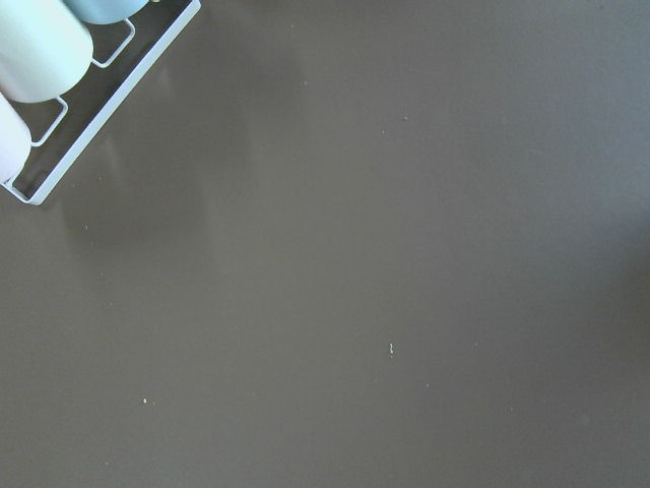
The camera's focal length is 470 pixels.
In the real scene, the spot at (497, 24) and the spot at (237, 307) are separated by 328 millimeters, point to point.
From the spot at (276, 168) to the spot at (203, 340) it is 156 millimeters.
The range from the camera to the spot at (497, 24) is 407 millimeters.
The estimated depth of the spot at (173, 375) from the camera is 391 millimeters.
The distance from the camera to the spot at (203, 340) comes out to 392 millimeters.
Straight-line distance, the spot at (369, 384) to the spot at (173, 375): 162 millimeters.
